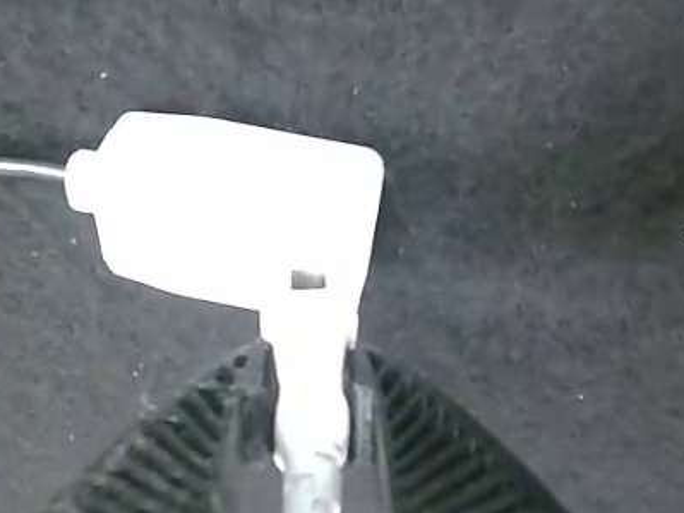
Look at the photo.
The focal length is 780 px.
### The small white two-prong plug seen at (312,409) — depth in cm? Use a full sentence.
The small white two-prong plug seen at (312,409) is at a depth of 12.0cm.

### What is the depth value of the rounded white plastic outlet socket seen at (235,220) in cm? Use a full sentence.
The distance between the lens and the rounded white plastic outlet socket seen at (235,220) is 13.4cm.

### distance from camera to point (672,429) in cm? Use a full sentence.
The image puts point (672,429) at a depth of 17.4cm.

### how much deeper in the frame is point (9,230) than point (110,88)
I need it in cm. Use a full sentence.
Relative to point (110,88), point (9,230) is further back by 2.7cm.

### What's the as-the-crow-flies distance from the small white two-prong plug seen at (312,409) to the black cloth-covered bench seen at (636,67) in cm? Use a full sentence.
The distance separating the small white two-prong plug seen at (312,409) and the black cloth-covered bench seen at (636,67) is roughly 7.3cm.

### Give me the depth of the black cloth-covered bench seen at (636,67). I need it in cm. Use a full sentence.
Measured from the camera, the black cloth-covered bench seen at (636,67) is 12.1cm away.

